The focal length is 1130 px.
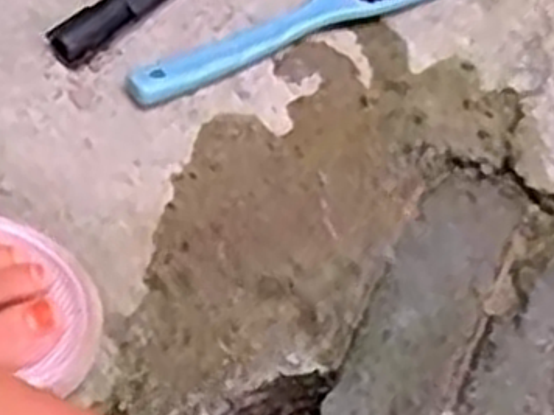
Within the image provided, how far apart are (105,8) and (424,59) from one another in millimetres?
182

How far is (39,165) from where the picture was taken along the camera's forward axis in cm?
58.6

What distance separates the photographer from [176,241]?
560 millimetres

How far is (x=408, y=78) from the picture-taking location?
63.4 centimetres

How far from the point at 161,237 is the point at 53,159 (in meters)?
0.078

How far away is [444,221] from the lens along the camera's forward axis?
58.7cm

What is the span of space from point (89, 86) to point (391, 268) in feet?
0.643

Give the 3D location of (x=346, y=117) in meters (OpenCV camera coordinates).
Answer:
(0.037, -0.050, 0.619)

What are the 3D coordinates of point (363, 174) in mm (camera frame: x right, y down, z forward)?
(45, -18, 599)

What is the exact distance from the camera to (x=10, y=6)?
658mm

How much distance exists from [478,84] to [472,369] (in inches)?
6.73

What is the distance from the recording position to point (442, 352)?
542 millimetres

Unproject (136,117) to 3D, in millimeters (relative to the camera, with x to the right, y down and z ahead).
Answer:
(-77, -49, 611)

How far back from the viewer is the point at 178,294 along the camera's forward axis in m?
0.545

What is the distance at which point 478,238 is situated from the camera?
1.906 feet

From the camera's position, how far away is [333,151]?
60.4 cm
